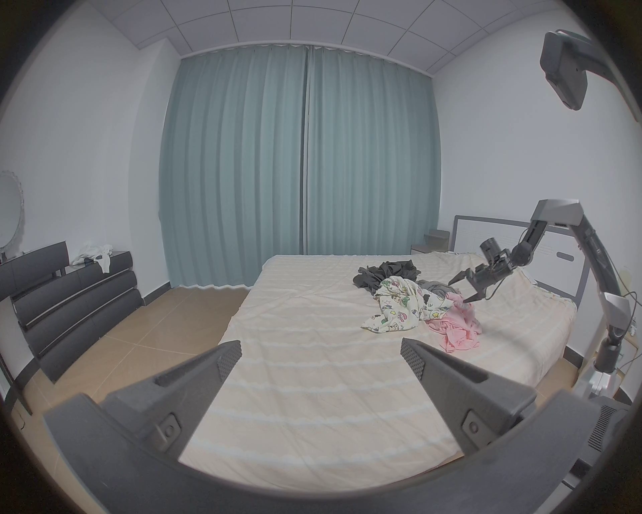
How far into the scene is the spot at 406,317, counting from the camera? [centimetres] ~56.1 centimetres
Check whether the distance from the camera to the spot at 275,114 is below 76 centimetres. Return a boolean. false
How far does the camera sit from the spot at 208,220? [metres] ~1.582 metres
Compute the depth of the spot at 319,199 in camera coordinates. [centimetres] ~168.3 centimetres
